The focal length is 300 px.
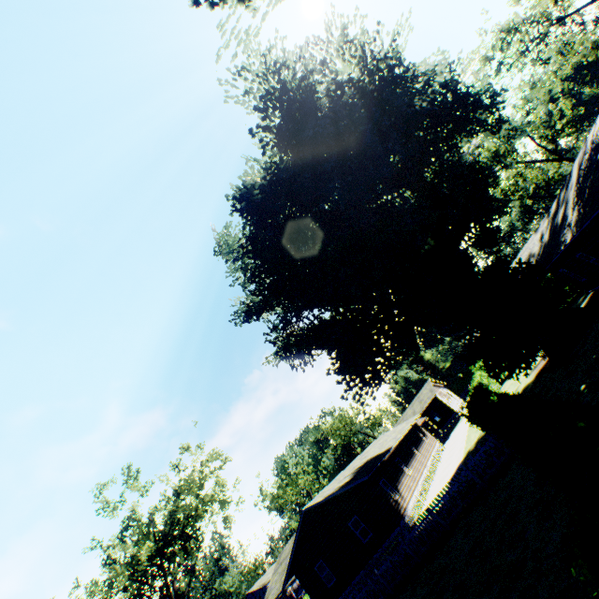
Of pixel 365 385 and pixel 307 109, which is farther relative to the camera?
pixel 365 385

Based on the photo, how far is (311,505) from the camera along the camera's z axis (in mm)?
23797

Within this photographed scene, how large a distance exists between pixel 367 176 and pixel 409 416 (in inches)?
1669

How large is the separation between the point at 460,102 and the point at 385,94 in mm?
8496

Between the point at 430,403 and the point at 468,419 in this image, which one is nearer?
the point at 468,419

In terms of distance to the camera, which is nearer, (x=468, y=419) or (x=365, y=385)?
(x=468, y=419)

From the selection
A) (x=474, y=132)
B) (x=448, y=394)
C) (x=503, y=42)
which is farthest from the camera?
(x=448, y=394)

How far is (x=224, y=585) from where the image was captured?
7150 centimetres

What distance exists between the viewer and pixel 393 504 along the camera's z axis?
22.5 meters

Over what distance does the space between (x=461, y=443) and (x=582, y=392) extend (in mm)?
20190

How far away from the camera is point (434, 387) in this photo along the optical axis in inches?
1986

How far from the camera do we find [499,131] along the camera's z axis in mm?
21188

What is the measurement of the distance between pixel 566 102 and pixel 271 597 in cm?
6245

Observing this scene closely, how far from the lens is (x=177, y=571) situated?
21.0 m

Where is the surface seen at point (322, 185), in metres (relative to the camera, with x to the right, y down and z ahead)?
(1.54, -7.62, 20.06)

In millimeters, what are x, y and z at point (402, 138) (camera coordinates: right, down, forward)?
(7365, -11431, 21328)

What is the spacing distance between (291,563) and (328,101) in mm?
33503

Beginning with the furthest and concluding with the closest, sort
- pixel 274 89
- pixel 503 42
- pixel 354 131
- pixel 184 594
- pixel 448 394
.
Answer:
pixel 448 394, pixel 503 42, pixel 184 594, pixel 354 131, pixel 274 89

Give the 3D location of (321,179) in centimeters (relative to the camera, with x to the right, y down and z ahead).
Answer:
(134, -735, 1830)

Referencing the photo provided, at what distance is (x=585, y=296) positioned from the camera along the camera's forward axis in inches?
964

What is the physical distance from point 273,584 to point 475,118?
40.5 metres

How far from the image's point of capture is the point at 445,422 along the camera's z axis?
4512 centimetres

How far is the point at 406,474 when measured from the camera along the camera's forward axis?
27094 mm
